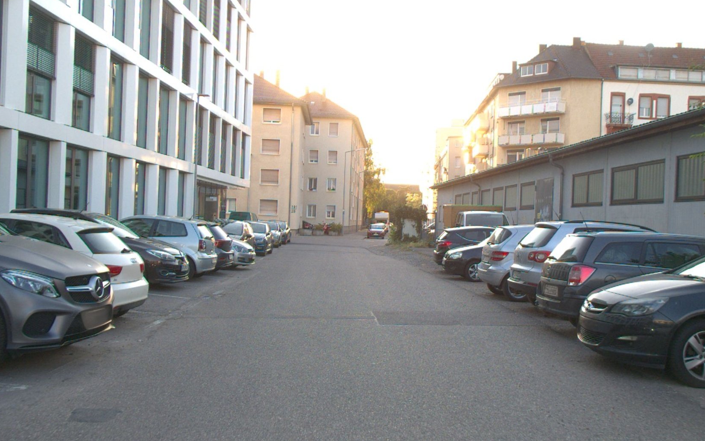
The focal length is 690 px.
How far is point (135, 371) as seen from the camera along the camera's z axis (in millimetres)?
7049

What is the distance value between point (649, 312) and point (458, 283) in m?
11.3

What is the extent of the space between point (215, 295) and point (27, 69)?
909 centimetres

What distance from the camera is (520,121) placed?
70672 mm

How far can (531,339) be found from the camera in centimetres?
924

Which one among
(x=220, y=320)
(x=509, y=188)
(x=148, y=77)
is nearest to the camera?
(x=220, y=320)

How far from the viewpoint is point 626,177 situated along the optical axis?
749 inches

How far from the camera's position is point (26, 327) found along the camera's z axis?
6.44 metres

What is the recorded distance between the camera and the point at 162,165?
97.6ft

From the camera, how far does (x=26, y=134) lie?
19102 mm

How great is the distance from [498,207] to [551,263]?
17.2 metres

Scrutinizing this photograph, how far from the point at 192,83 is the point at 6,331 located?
29.3 m

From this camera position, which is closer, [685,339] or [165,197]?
[685,339]

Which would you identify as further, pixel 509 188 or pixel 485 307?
pixel 509 188

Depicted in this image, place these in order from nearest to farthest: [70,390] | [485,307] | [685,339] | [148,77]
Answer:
1. [70,390]
2. [685,339]
3. [485,307]
4. [148,77]

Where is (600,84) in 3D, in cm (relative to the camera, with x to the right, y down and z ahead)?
(2405, -1253, 6662)

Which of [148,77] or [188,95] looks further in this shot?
[188,95]

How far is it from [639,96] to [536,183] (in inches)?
1826

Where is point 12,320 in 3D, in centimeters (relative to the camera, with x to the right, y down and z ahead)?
(-311, 87, 634)

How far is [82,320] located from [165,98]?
85.4ft

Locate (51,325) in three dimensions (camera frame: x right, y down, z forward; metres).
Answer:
(-2.86, 0.95, 6.58)

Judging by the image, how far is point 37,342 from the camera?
646cm

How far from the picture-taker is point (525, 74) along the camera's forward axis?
70.3 meters
